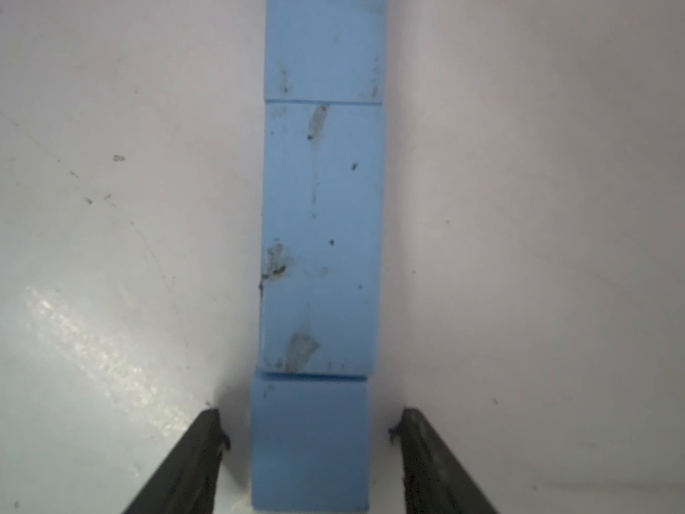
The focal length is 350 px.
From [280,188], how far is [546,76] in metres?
0.079

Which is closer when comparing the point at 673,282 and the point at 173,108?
the point at 173,108

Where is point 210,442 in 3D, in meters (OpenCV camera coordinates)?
(-0.034, 0.043, 0.086)

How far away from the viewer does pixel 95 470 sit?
94 millimetres

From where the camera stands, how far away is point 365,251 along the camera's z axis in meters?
0.084

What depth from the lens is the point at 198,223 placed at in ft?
0.300

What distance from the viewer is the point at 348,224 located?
0.083m

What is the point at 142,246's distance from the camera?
9.0cm

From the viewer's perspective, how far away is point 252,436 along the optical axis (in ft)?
0.278

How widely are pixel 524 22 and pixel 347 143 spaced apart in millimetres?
61

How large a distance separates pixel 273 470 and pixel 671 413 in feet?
0.371

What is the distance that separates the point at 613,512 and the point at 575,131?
10.2 centimetres

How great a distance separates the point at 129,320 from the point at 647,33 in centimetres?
16.2

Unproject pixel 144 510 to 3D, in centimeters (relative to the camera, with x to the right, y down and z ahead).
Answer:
(-3.6, 4.3, 6.2)

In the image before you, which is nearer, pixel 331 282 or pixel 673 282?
pixel 331 282

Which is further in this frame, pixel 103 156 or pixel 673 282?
pixel 673 282

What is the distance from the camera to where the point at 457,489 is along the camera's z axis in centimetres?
7.2

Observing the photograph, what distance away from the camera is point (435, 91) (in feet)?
0.311

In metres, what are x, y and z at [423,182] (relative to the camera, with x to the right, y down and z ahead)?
(0.022, -0.019, 0.097)

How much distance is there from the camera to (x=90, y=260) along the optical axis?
88mm

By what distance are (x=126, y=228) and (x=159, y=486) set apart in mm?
59
